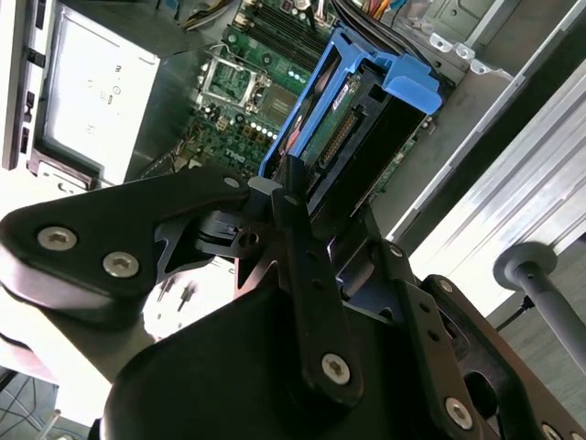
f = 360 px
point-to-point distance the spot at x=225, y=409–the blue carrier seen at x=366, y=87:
11.1 centimetres
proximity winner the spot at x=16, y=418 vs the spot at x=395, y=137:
the spot at x=395, y=137
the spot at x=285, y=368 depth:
6.7 centimetres
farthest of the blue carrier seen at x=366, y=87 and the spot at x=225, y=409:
the blue carrier seen at x=366, y=87
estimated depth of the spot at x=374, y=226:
13.7 centimetres
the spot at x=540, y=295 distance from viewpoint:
45.5 centimetres
